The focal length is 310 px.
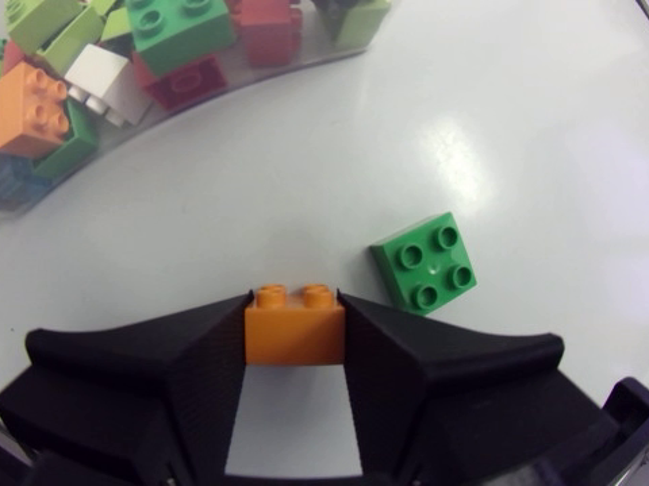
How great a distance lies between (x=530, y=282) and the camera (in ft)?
0.438

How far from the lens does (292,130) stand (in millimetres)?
123

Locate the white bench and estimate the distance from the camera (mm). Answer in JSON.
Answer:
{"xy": [279, 176], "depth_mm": 122}

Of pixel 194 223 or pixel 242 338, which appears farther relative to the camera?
pixel 194 223

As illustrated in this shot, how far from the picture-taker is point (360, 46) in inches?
4.70

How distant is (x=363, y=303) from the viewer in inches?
3.55

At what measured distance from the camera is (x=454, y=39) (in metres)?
0.132

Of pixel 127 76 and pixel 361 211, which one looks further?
pixel 361 211

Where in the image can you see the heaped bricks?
[38, 110]

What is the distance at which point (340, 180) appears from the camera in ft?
0.409

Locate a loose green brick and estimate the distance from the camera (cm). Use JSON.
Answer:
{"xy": [425, 263], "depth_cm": 10.9}

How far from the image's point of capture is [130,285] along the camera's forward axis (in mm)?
115

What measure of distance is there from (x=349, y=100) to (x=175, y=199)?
0.088m

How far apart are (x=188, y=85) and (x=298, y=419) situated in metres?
0.149

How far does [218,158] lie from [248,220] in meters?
0.030

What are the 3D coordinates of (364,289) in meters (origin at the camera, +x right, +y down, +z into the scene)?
(0.017, 0.019, 0.125)

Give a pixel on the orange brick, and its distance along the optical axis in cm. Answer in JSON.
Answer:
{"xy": [295, 335], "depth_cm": 9.0}

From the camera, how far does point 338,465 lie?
0.404 feet

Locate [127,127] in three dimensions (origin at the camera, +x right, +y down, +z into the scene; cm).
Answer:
(-8.4, -4.9, 10.5)

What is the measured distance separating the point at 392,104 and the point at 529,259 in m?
0.104
